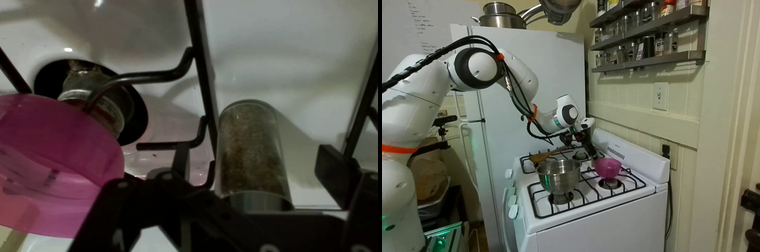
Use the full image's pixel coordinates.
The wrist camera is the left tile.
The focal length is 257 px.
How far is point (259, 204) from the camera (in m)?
0.121
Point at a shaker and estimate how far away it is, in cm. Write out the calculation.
Location: (251, 151)
Edge pixels: (216, 162), (282, 151)
Size in the image = sqrt((282 - 216)^2 + (162 - 151)^2) = 67 px
Actual size: about 4.1 cm
Depth = focal length * actual size / size in the image = 257 * 4.1 / 67 = 15.7 cm
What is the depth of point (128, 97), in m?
0.229
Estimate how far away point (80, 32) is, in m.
0.185
